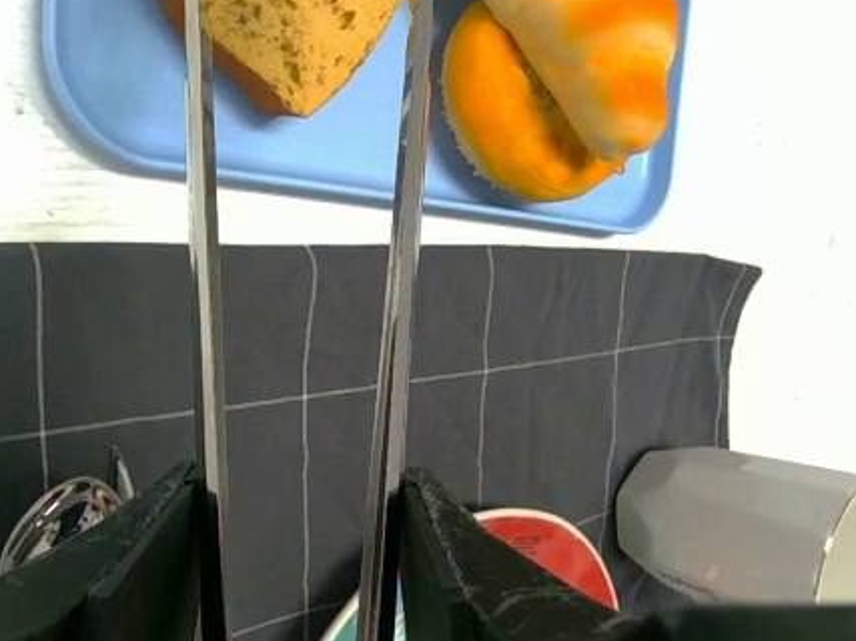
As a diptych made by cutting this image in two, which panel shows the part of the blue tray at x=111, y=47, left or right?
Left

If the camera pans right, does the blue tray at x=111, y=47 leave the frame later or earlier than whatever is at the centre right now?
Earlier

